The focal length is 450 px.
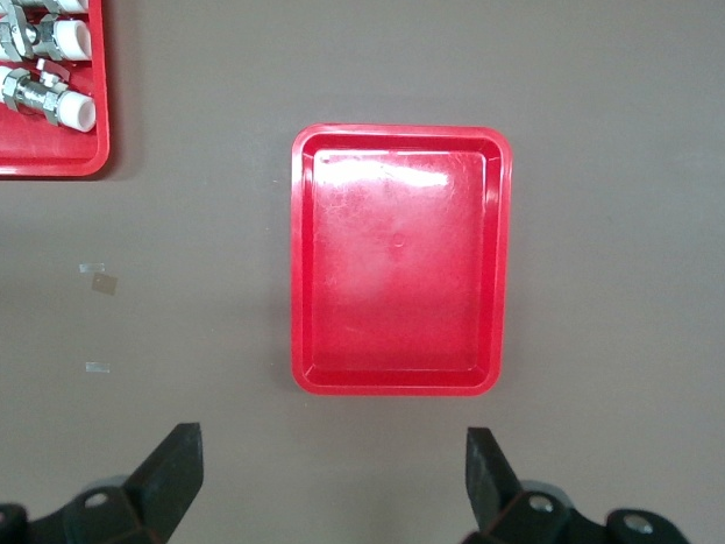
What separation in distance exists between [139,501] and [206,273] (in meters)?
0.490

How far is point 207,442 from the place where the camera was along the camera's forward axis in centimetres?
60.5

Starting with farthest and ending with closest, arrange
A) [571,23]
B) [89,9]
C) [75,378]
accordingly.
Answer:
1. [75,378]
2. [571,23]
3. [89,9]

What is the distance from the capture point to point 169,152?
0.559 m

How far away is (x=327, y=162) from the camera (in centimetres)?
56.3

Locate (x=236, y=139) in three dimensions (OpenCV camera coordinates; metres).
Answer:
(-0.156, -0.165, 0.559)

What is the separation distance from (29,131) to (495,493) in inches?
25.99

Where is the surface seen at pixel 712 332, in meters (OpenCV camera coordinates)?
(0.472, 0.081, 0.595)

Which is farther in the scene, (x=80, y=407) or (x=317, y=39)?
(x=80, y=407)

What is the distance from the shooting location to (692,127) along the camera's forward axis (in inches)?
22.15

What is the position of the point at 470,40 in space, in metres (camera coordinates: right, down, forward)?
(0.133, -0.284, 0.547)

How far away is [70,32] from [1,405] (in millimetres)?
478

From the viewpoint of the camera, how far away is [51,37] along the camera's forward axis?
1.635 ft

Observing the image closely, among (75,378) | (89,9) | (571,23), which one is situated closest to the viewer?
(89,9)

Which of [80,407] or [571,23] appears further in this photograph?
[80,407]

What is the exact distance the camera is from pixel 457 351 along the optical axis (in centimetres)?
59.4

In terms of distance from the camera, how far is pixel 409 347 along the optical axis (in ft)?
1.943

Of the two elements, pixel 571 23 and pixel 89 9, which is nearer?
pixel 89 9

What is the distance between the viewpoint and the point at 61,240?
570 mm

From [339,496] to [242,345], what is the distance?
24.8 centimetres

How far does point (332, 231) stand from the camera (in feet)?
1.880

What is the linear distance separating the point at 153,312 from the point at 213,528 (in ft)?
1.018

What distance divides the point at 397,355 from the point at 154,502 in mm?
488
